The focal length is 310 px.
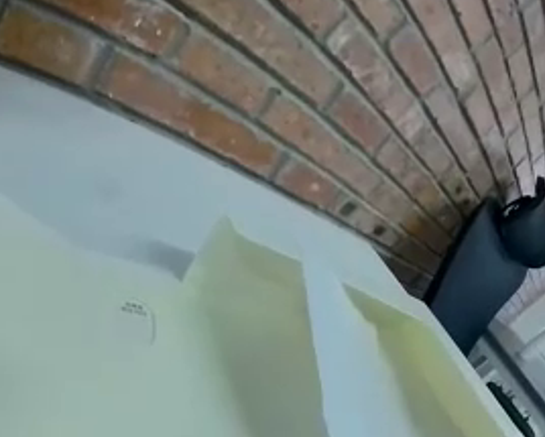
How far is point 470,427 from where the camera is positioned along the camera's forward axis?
0.158 meters

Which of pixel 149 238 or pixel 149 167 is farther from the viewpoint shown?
pixel 149 167

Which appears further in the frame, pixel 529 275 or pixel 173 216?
pixel 529 275

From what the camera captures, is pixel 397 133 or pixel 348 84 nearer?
pixel 348 84

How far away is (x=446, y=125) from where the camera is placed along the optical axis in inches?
19.87

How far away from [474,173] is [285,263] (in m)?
0.626

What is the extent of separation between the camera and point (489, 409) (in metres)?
0.157

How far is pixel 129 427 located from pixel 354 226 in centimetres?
53.7

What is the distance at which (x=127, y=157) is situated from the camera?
0.305 metres

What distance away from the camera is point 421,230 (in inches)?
26.30

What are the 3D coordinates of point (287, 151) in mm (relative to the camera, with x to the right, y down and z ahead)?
(19, -95, 459)

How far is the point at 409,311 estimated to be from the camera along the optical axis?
0.235 metres

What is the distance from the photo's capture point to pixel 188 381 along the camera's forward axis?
14.1 cm

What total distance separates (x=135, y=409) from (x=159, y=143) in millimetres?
311

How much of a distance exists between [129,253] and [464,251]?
618 millimetres

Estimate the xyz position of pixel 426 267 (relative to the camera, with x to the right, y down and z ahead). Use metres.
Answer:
(0.422, 0.123, 0.779)

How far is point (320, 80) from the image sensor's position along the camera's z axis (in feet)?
1.342

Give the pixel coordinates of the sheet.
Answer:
(369, 425)
